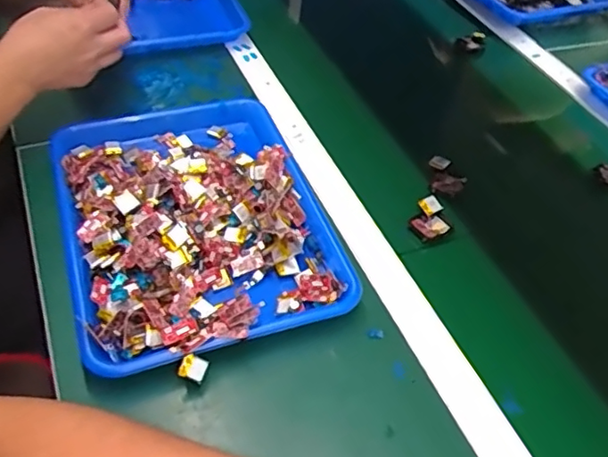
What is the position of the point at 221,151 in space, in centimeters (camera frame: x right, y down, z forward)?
(-9.2, -8.6, 65.9)

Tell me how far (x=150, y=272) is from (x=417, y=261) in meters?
0.271

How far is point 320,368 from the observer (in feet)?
1.672

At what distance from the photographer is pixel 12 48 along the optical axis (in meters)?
0.579

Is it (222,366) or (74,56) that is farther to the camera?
(74,56)

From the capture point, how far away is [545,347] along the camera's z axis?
1.945ft

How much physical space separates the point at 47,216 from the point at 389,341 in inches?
16.78

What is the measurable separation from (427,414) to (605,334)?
1.085 feet

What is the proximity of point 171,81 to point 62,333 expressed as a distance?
0.349 meters

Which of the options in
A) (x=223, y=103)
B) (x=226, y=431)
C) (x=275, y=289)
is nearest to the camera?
(x=226, y=431)

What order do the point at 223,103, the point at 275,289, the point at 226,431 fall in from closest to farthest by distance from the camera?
the point at 226,431 → the point at 275,289 → the point at 223,103

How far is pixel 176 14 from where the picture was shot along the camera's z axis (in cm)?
95.8

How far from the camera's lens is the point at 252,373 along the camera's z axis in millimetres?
500

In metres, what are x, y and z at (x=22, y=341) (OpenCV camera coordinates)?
(-0.375, 0.150, 0.787)

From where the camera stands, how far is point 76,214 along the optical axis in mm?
567

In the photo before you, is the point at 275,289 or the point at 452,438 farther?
the point at 275,289

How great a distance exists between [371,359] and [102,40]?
421 millimetres

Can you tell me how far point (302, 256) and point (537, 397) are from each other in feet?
0.857

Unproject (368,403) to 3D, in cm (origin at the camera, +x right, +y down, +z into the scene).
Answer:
(5.5, 14.8, 49.9)

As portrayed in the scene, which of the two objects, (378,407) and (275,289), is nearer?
(378,407)

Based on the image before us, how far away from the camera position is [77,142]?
2.193ft

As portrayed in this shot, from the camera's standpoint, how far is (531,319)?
23.68 inches

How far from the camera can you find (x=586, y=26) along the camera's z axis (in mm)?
967
